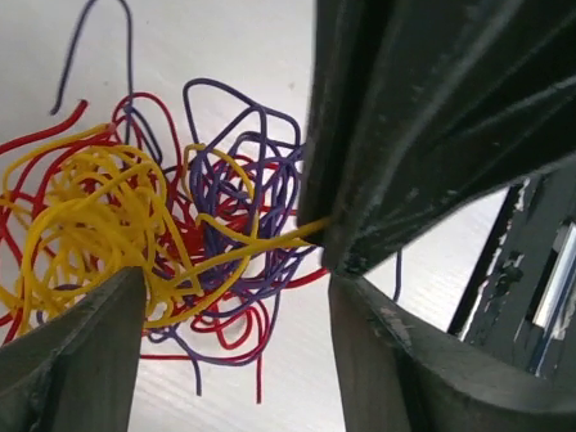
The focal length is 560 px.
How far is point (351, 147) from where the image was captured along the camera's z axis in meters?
0.094

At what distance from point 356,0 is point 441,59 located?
17 mm

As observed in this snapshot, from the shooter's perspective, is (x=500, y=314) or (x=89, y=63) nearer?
(x=89, y=63)

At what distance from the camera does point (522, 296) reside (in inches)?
13.75

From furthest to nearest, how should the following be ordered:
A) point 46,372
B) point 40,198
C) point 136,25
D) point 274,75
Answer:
point 274,75 > point 136,25 > point 40,198 > point 46,372

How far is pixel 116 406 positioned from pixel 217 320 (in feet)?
0.473

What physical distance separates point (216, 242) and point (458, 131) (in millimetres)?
165

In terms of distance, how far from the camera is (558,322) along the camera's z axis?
0.360 m

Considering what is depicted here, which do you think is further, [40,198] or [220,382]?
[220,382]

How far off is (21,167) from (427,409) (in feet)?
0.665

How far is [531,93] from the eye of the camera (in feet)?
0.275

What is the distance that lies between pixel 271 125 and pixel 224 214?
54mm

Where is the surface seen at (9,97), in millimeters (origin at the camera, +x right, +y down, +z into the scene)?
(-116, -50, 221)

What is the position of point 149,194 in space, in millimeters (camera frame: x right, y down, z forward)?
(-56, -9, 218)

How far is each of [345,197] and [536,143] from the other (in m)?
0.034

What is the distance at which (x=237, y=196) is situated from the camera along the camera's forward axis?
0.818 ft

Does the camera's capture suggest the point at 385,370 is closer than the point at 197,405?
Yes

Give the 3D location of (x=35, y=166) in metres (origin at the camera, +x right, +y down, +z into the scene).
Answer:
(-0.107, -0.021, 0.225)

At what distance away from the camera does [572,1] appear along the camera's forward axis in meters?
0.077

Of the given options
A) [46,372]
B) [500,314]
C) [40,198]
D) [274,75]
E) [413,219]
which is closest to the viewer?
[46,372]

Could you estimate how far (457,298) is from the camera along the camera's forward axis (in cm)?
32.8

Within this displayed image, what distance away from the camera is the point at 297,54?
0.281 m

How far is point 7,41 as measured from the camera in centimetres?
22.0
